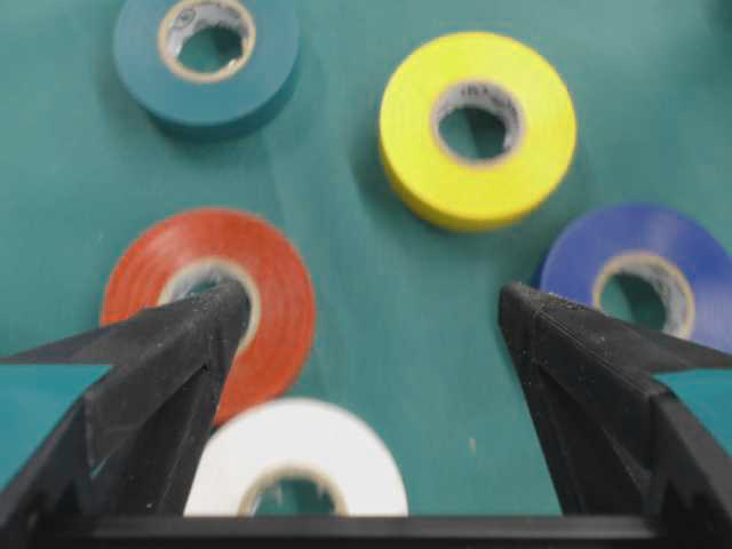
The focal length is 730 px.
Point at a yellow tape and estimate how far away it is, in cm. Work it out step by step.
Position in the image: (486, 71)
Opposite edges: (478, 33), (478, 230)
Size in pixels = 230 − 33 = 197 px
Physical size ≈ 7.6 cm
Depth = focal length × physical size ÷ size in pixels = 730 × 7.6 ÷ 197 = 28.2 cm
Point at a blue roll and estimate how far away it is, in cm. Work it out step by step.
Position in the image: (224, 103)
Opposite edges: (117, 69), (293, 69)
Size in pixels = 293 − 117 = 176 px
Physical size ≈ 6.7 cm
Depth = focal length × physical size ÷ size in pixels = 730 × 6.7 ÷ 176 = 27.8 cm
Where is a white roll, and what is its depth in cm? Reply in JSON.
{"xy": [309, 439], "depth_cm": 24.1}
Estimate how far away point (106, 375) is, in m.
0.086
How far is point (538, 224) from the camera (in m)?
0.283
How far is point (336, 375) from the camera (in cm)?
26.6
